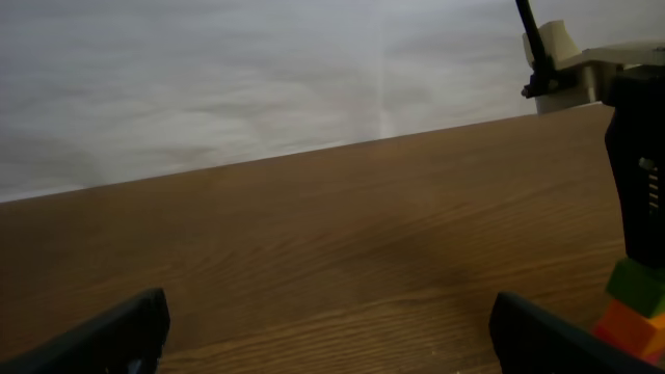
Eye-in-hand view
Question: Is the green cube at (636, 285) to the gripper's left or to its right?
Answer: Right.

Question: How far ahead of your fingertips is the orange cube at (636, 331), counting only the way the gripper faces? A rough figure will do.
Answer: 10 cm.

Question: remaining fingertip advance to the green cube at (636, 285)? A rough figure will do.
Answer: 11 cm.

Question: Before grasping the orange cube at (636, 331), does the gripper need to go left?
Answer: No.

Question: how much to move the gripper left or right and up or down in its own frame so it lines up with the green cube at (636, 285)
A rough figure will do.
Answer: 19 cm right, 8 cm down.

